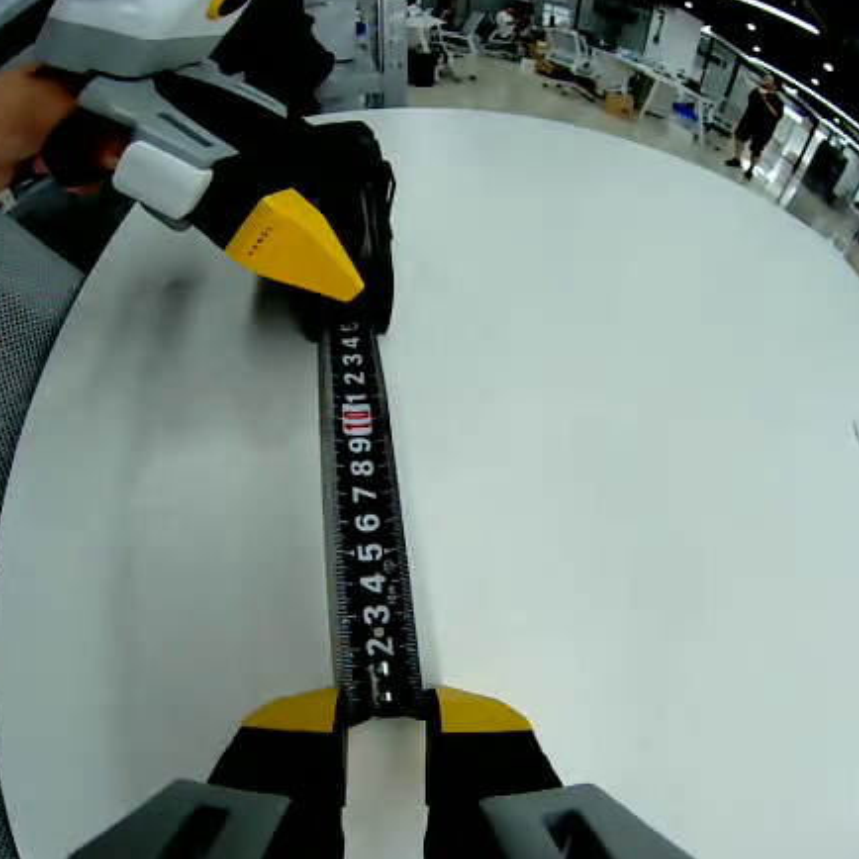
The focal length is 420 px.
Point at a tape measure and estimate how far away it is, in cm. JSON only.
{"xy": [373, 610], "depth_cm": 11.4}
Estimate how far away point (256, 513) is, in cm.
14.9
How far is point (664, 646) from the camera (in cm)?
12.3
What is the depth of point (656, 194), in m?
0.238
